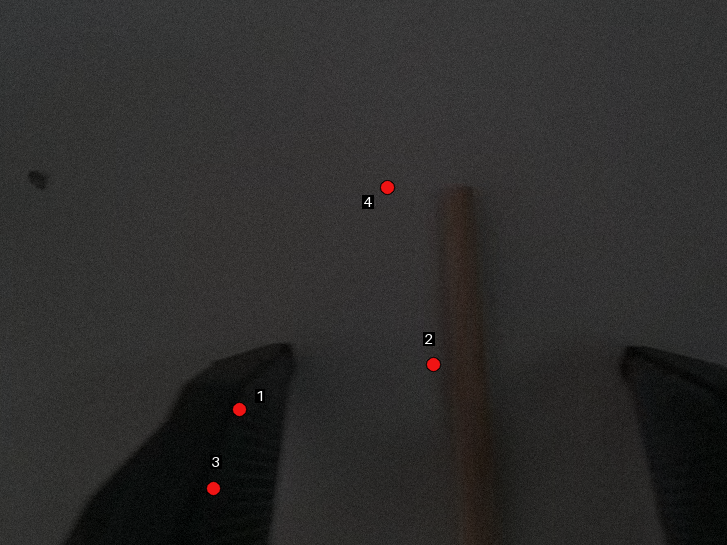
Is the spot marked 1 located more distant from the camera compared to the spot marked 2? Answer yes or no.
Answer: No
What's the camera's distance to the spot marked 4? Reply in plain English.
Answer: The depth is 10.4 centimeters.
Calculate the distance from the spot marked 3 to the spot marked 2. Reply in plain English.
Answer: About 4.3 centimeters.
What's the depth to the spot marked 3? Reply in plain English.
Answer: 6.7 centimeters, roughly.
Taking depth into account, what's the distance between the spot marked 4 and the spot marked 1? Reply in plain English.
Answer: Close to 4.4 centimeters.
